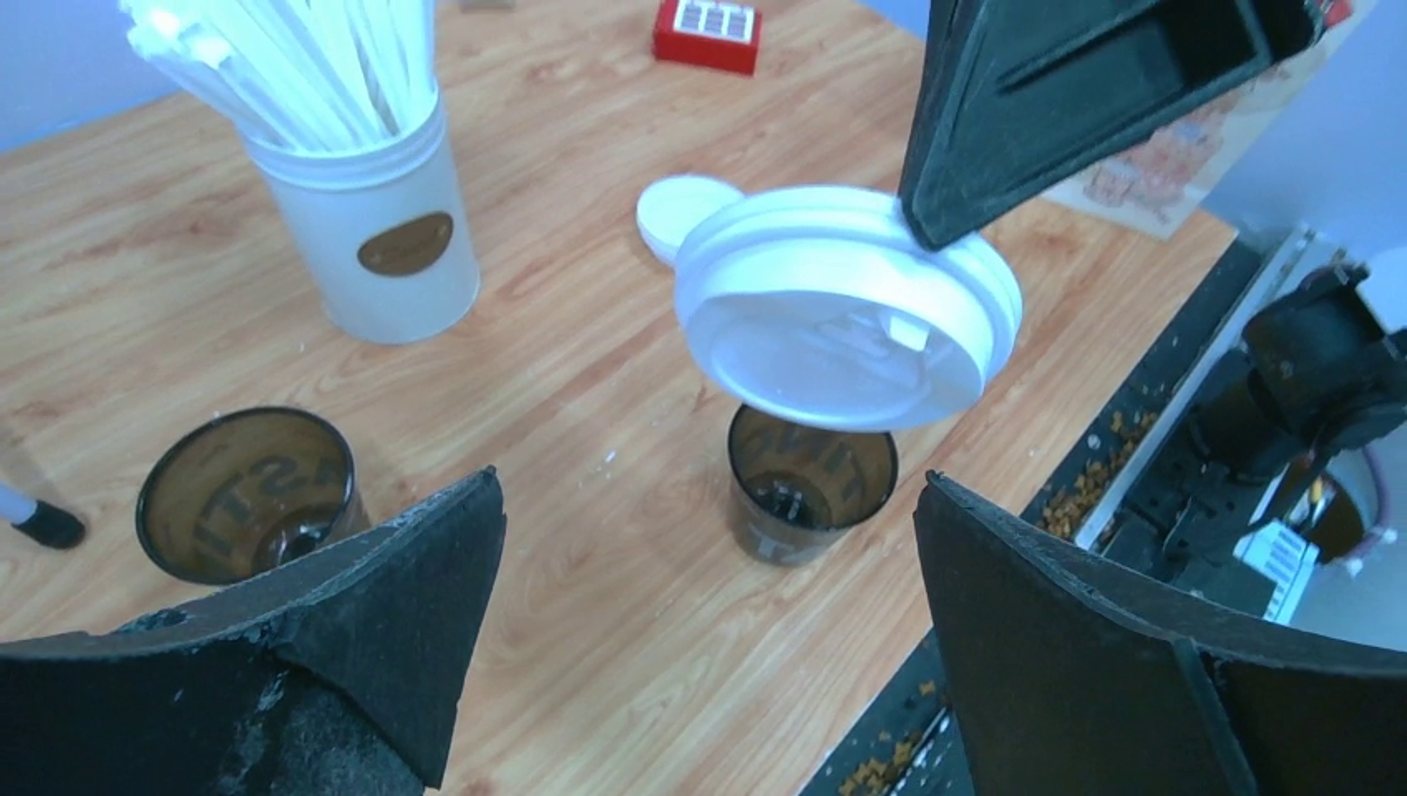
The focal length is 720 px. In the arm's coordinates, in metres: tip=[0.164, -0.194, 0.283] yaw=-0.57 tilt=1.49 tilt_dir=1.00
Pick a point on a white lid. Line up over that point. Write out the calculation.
White lid: pixel (851, 327)
Going straight down, the gripper lands at: (656, 733)
Offset right in the image ≈ 0.032 m
Offset up in the image ≈ 0.041 m
Image right, in the arm's axes = (cos(yaw), sin(yaw)) = (cos(-0.57), sin(-0.57)) = (0.842, -0.540)
Image up, in the arm's axes = (-sin(yaw), cos(yaw)) = (0.540, 0.842)
Move = offset right × image right + offset up × image up = 0.032 × (0.842, -0.540) + 0.041 × (0.540, 0.842) = (0.049, 0.017) m
Goal = tip + move = (0.164, -0.194) + (0.049, 0.017) = (0.213, -0.177) m
Distance to move = √(0.049² + 0.017²) = 0.052 m
Already lined up (within 0.02 m)? 0.052 ≥ 0.02, so no
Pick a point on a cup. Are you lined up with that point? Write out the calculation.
Cup: pixel (246, 498)
Going straight down, the gripper lands at: (656, 733)
Offset right in the image ≈ -0.222 m
Offset up in the image ≈ 0.099 m
Image right, in the arm's axes = (cos(yaw), sin(yaw)) = (cos(-0.57), sin(-0.57)) = (0.842, -0.540)
Image up, in the arm's axes = (-sin(yaw), cos(yaw)) = (0.540, 0.842)
Move = offset right × image right + offset up × image up = -0.222 × (0.842, -0.540) + 0.099 × (0.540, 0.842) = (-0.133, 0.203) m
Goal = tip + move = (0.164, -0.194) + (-0.133, 0.203) = (0.031, 0.009) m
Distance to move = √((-0.133)² + 0.203²) = 0.243 m
Lined up (within 0.02 m)? 0.243 ≥ 0.02, so no
